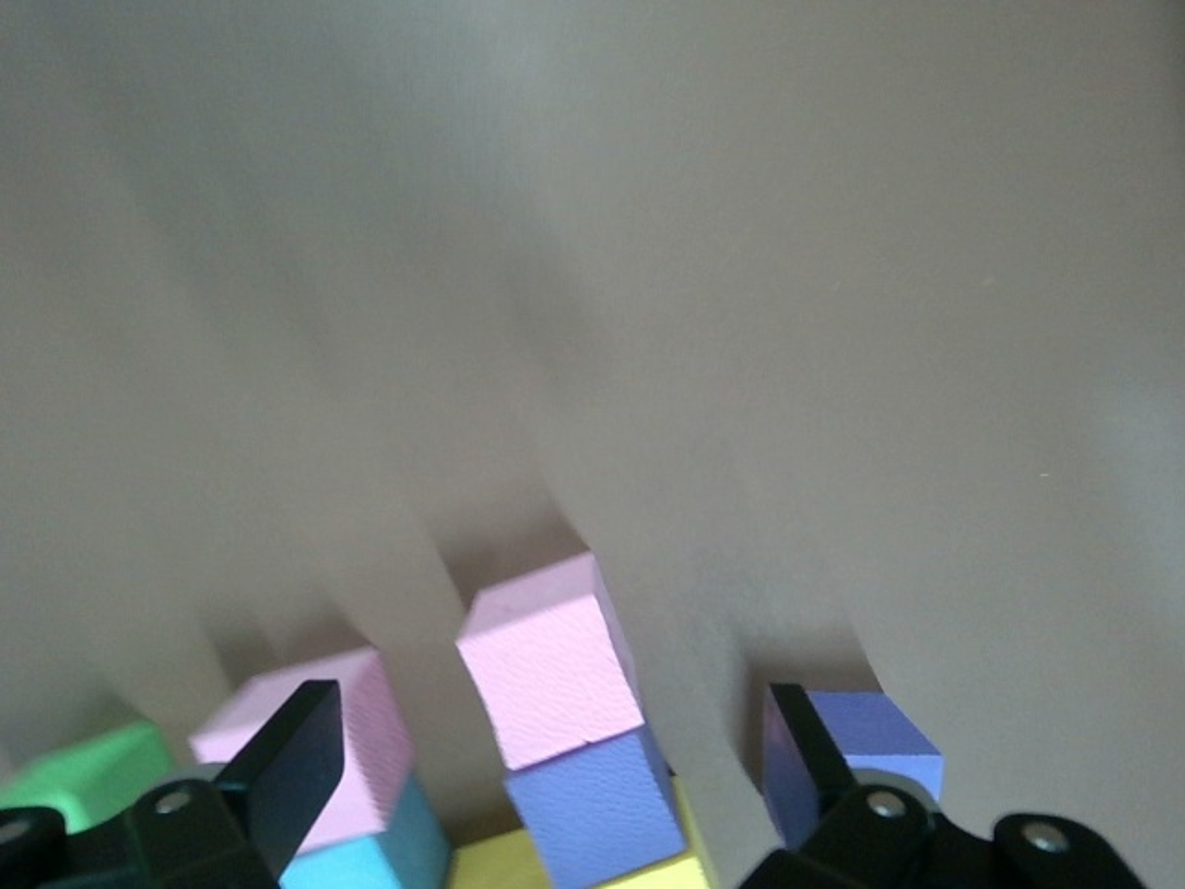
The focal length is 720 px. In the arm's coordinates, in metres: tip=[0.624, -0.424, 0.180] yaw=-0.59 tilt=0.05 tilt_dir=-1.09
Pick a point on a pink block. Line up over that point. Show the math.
Pink block: at (539, 656)
Going straight down, the gripper lands at: (561, 539)
Gap right in the image ≈ -0.009 m
Gap up in the image ≈ -0.034 m
Image right, in the arm's axes = (cos(yaw), sin(yaw)) = (cos(-0.59), sin(-0.59)) = (0.831, -0.556)
Image up, in the arm's axes = (-sin(yaw), cos(yaw)) = (0.556, 0.831)
Move = gap right × image right + gap up × image up = -0.009 × (0.831, -0.556) + (-0.034) × (0.556, 0.831) = (-0.026, -0.023) m
Goal = tip + move = (0.624, -0.424) + (-0.026, -0.023) = (0.598, -0.447) m
Length of the move = √((-0.026)² + (-0.023)²) = 0.035 m
Lined up already (within 0.02 m)? 0.035 ≥ 0.02, so no
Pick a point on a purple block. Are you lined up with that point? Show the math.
Purple block: at (593, 806)
Going straight down, the gripper lands at: (561, 539)
Gap right in the image ≈ 0.012 m
Gap up in the image ≈ -0.101 m
Image right, in the arm's axes = (cos(yaw), sin(yaw)) = (cos(-0.59), sin(-0.59)) = (0.831, -0.556)
Image up, in the arm's axes = (-sin(yaw), cos(yaw)) = (0.556, 0.831)
Move = gap right × image right + gap up × image up = 0.012 × (0.831, -0.556) + (-0.101) × (0.556, 0.831) = (-0.046, -0.091) m
Goal = tip + move = (0.624, -0.424) + (-0.046, -0.091) = (0.578, -0.515) m
Length of the move = √((-0.046)² + (-0.091)²) = 0.102 m
Lined up (within 0.02 m)? 0.102 ≥ 0.02, so no
